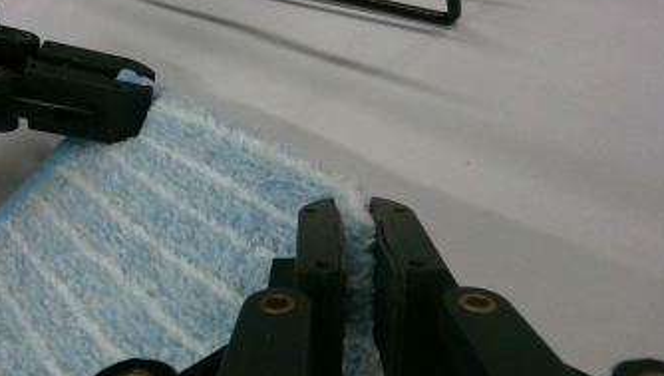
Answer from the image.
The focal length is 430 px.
Which one is closer to the lens, point (207,84) or point (501,323), in this image? Tell me briefly.
Point (501,323), by the look of it.
Guess how far the towel at (124,237) is from the lens. [centimeters] Tell me briefly.
Roughly 14.1 centimetres.
I'd like the distance from the camera to point (627,162). [centimeters] Tell me briefly.
Somewhere near 11.1 centimetres.
